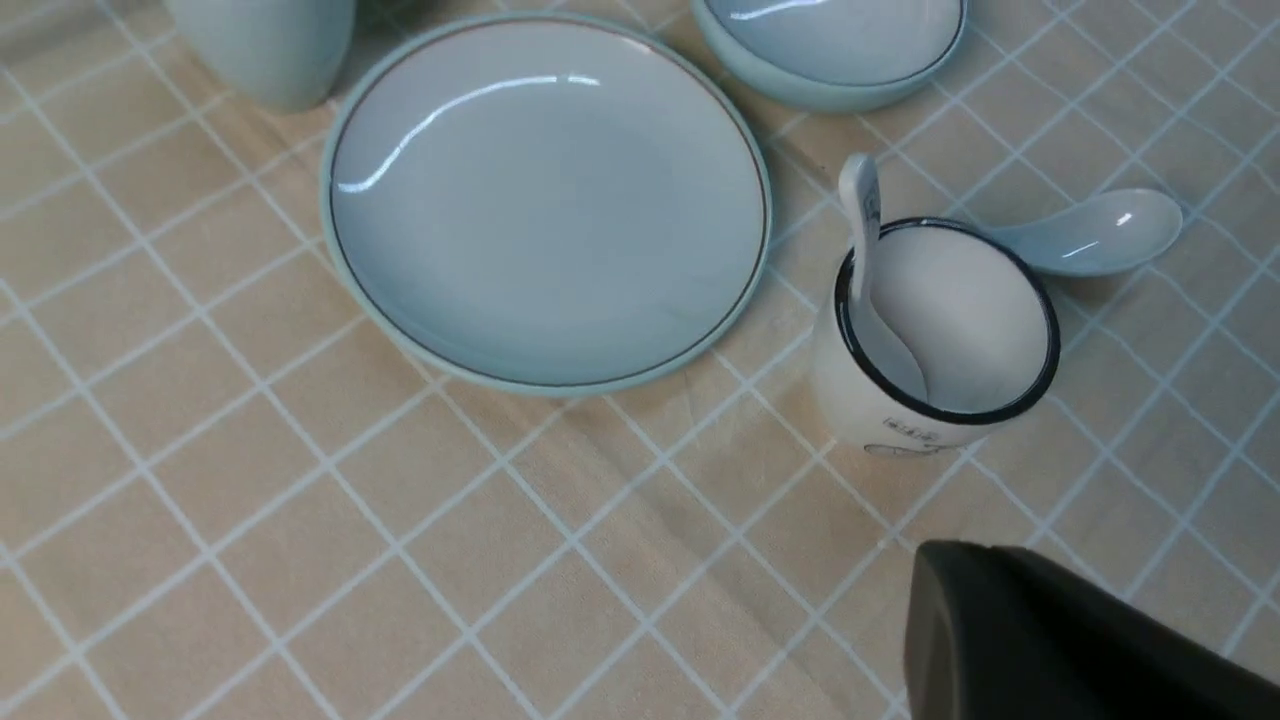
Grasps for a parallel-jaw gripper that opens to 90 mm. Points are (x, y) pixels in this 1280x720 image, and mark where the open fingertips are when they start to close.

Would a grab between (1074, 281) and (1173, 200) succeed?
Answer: No

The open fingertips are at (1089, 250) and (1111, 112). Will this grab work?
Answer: No

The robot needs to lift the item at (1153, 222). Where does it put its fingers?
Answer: [[1117, 327], [1126, 173]]

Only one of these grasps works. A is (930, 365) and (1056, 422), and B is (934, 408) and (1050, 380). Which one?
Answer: A

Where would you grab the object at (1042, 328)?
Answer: [[882, 216], [974, 453]]

